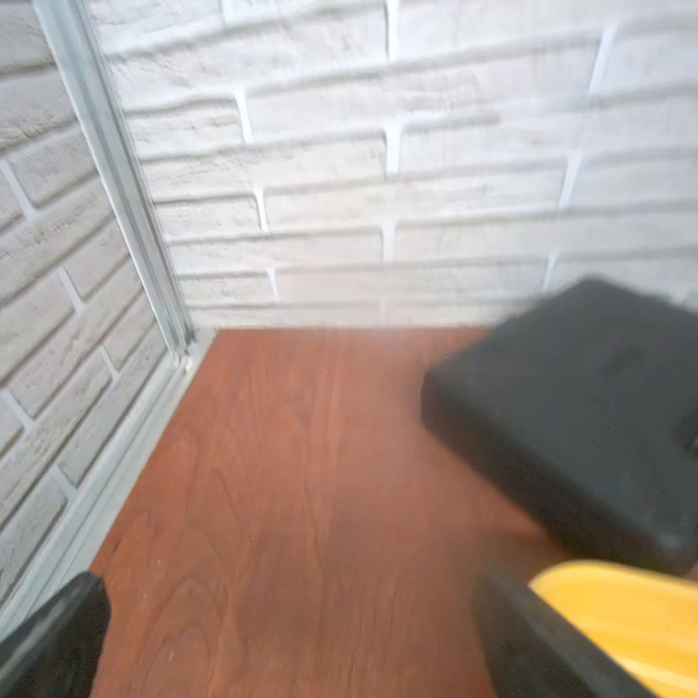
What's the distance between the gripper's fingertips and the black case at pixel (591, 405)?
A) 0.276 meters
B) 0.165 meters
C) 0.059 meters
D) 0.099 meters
A) 0.276 meters
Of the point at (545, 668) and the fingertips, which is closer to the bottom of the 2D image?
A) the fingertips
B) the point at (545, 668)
B) the point at (545, 668)
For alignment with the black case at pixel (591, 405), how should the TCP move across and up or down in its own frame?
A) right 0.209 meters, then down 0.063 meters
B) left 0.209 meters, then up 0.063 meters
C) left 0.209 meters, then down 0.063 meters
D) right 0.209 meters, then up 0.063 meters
A) right 0.209 meters, then down 0.063 meters
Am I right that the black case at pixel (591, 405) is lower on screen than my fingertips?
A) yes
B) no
B) no
